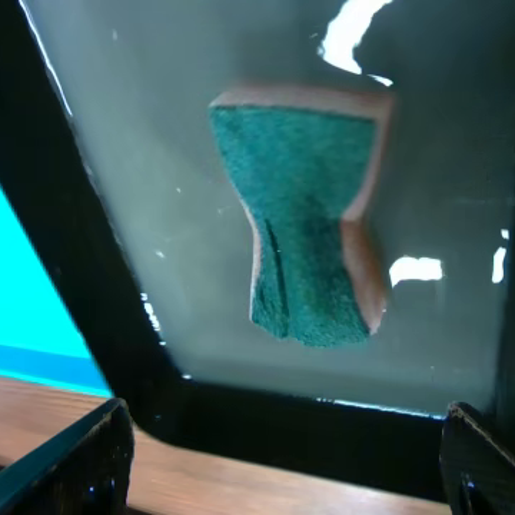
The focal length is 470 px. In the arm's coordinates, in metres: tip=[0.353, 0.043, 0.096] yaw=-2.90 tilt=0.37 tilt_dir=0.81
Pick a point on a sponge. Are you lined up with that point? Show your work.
Sponge: pixel (311, 229)
Where the gripper would land: (362, 218)
Offset right in the image ≈ -0.016 m
Offset up in the image ≈ -0.001 m
Image right, in the arm's axes = (cos(yaw), sin(yaw)) = (cos(-2.90), sin(-2.90)) = (-0.971, -0.239)
Image up, in the arm's axes = (-sin(yaw), cos(yaw)) = (0.239, -0.971)
Move = offset right × image right + offset up × image up = -0.016 × (-0.971, -0.239) + (-0.001) × (0.239, -0.971) = (0.015, 0.005) m
Target = tip + move = (0.353, 0.043) + (0.015, 0.005) = (0.368, 0.048) m
Distance to move = √(0.015² + 0.005²) = 0.016 m
Lined up (within 0.02 m)? 0.016 < 0.02, so yes
